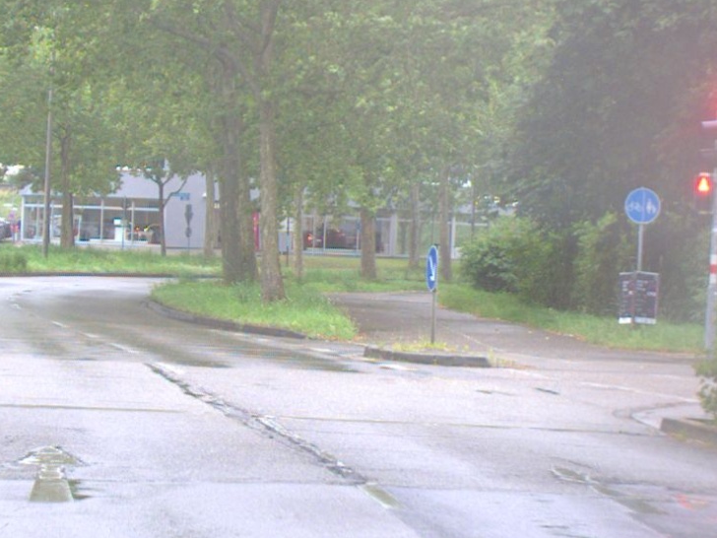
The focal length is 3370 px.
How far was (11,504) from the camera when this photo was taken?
18358 mm

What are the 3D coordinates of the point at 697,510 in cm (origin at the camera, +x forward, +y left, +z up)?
(1960, -196, -139)

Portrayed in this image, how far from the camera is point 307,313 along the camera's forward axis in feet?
195

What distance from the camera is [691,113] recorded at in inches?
2668

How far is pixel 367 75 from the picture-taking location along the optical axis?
7214 centimetres

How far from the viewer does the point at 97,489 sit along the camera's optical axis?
63.2 feet

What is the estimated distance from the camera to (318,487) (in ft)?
64.5

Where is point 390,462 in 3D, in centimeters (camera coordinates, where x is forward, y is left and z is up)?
(2240, -21, -128)

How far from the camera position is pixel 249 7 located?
71566 mm

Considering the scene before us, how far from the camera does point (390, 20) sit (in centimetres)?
6305

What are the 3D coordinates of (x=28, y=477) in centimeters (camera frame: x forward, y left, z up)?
(1999, 196, -123)

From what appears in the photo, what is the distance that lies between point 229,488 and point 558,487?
7.68 feet

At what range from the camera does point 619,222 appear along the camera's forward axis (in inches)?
3111
